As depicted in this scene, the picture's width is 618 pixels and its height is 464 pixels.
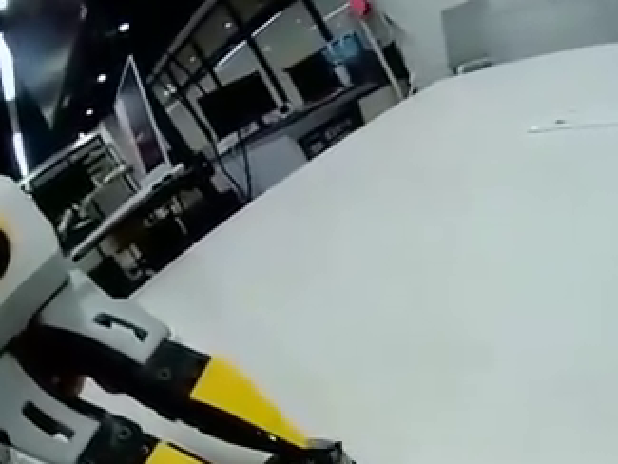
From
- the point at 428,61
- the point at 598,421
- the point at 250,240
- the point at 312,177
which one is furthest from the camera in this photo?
the point at 428,61

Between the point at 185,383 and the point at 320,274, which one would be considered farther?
the point at 320,274

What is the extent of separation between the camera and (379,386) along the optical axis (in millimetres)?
171

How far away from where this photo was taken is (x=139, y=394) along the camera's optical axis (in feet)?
0.47

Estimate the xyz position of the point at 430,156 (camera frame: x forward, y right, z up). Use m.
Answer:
(0.440, 0.138, 0.088)

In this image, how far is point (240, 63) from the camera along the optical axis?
169.68 inches

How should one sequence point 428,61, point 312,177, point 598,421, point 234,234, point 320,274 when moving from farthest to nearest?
point 428,61, point 312,177, point 234,234, point 320,274, point 598,421

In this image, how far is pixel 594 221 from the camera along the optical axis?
19.3 cm

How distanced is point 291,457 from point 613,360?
129mm

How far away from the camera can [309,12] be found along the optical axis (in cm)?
346.2

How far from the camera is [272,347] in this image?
244 mm

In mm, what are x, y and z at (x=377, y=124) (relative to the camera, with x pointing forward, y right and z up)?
(787, 139, 218)

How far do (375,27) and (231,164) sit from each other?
128.9cm

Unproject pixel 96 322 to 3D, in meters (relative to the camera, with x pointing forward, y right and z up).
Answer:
(0.150, -0.090, -0.036)

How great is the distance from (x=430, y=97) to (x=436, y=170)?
0.50m

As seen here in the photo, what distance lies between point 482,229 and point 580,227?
7.0 centimetres

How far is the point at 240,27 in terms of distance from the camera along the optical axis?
4018mm

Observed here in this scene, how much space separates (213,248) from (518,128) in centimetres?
41.2

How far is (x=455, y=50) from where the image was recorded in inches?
82.94

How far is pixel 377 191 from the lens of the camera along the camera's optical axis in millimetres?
421

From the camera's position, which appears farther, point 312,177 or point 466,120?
point 312,177

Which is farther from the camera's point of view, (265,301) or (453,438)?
(265,301)

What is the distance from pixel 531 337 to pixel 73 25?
0.72 meters
